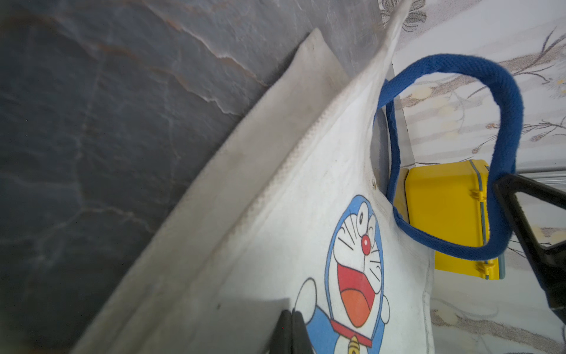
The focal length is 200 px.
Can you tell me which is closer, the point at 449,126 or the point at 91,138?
the point at 91,138

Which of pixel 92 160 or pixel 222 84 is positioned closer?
pixel 92 160

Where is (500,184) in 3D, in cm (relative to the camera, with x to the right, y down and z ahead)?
(16.7, 0.8, 15.5)

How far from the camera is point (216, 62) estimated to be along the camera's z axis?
72 millimetres

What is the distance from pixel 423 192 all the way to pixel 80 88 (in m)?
0.471

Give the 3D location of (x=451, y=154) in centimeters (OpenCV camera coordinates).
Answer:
(47.1, -5.5, 57.2)

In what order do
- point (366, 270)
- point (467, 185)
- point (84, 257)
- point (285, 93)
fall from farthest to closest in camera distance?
point (467, 185)
point (366, 270)
point (285, 93)
point (84, 257)

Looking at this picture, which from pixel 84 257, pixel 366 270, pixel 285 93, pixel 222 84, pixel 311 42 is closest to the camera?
pixel 84 257

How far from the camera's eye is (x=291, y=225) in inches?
3.72

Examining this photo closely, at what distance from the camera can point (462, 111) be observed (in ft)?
1.564

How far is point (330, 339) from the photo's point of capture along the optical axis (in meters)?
0.113

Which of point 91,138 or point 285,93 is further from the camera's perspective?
point 285,93

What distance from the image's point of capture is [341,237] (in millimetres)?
131

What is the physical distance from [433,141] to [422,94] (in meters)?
0.150

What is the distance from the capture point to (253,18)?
0.086 m

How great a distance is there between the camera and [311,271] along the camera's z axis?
0.350 ft

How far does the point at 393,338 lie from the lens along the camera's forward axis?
0.173 meters

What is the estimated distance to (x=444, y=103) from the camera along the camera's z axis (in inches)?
18.93

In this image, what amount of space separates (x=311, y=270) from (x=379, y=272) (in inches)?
3.76

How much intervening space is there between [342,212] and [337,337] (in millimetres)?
69

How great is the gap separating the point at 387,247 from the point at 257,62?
191mm

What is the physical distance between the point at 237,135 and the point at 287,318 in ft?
0.242

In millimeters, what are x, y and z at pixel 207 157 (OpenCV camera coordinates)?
(-29, -6, 71)
